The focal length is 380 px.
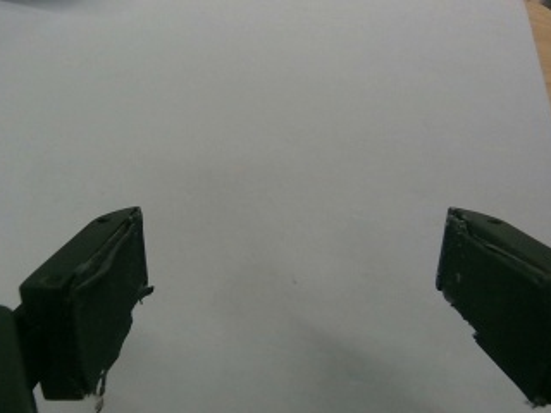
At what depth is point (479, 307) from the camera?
0.086 meters

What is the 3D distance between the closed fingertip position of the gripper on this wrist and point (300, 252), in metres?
0.043

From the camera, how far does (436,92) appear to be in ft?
0.762

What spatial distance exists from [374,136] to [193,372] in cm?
14.5

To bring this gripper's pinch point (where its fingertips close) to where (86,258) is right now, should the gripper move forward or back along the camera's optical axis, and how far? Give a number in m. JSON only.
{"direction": "back", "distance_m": 0.044}

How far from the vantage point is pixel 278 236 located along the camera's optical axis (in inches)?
6.18

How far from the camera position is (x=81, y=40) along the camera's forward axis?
231 millimetres

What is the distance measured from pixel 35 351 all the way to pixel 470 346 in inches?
5.38

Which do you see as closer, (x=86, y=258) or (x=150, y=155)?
(x=86, y=258)

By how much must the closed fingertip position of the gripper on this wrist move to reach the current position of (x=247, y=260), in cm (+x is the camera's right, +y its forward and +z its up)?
(-1.5, 3.6, -1.5)

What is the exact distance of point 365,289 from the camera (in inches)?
5.77

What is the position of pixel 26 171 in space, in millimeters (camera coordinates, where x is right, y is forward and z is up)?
(-113, 164, 16)

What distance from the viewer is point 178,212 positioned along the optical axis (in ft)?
0.523

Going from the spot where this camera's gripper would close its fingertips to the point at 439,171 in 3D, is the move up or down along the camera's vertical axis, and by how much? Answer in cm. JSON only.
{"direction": "up", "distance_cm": 2.4}

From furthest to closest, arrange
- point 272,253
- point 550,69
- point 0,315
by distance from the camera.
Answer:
point 550,69
point 272,253
point 0,315

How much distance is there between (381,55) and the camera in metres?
0.253

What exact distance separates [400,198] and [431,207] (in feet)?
0.048

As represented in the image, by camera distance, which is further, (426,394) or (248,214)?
(248,214)

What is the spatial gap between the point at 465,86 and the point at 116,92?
211mm

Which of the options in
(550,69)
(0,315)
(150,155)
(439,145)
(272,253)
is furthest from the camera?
(550,69)

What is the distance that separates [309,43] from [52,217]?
192 mm

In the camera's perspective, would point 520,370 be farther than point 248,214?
No

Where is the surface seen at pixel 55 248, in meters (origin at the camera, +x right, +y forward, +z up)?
(-0.086, 0.143, -0.017)

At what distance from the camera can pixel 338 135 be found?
0.654ft

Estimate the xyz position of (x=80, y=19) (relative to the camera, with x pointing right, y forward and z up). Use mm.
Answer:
(-133, 246, 127)

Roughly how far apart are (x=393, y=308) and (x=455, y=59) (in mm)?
197

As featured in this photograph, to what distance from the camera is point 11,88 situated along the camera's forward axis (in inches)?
7.75
